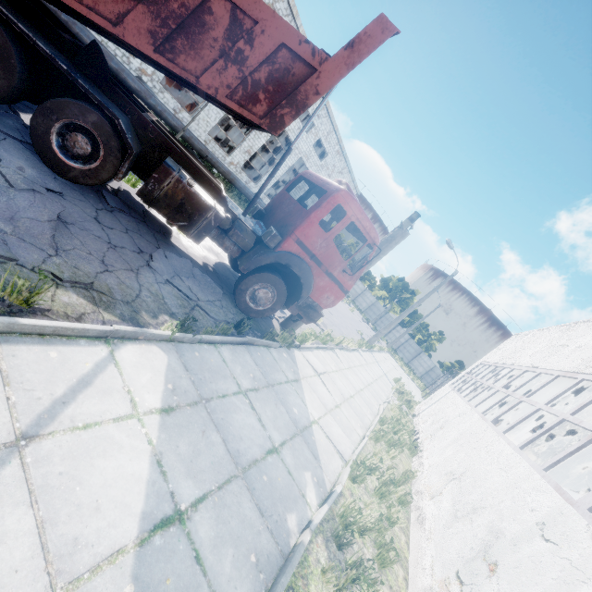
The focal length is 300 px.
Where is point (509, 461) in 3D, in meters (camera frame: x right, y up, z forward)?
(4.29, -3.32, 5.96)

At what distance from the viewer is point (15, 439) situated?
6.93ft

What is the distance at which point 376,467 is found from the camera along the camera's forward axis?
6387 mm

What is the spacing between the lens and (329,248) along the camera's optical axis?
22.4 feet

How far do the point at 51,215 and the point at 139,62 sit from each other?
720 inches

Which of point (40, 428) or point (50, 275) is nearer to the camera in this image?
point (40, 428)

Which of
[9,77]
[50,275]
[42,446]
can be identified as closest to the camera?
[42,446]

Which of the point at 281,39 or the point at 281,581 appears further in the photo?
the point at 281,39

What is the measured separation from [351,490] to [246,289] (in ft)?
15.0

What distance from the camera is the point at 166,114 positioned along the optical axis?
1526 cm

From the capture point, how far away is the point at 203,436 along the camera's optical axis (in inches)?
139

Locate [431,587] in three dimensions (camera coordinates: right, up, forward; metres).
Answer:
(1.99, -4.28, 4.34)

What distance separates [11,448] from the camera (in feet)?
6.77

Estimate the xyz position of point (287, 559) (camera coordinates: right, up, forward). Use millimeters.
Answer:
(-95, -2855, 3211)

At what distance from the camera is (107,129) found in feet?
15.8

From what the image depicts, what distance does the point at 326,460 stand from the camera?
5.47 meters

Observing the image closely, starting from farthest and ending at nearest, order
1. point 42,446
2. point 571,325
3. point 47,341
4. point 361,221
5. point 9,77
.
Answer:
point 571,325
point 361,221
point 9,77
point 47,341
point 42,446

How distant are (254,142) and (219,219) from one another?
22485mm

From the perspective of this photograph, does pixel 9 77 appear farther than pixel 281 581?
Yes

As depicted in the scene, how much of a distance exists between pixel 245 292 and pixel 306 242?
6.03ft

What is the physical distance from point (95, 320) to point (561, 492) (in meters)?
6.78

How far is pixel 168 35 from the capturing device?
4328 mm

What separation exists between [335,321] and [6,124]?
17.0 m
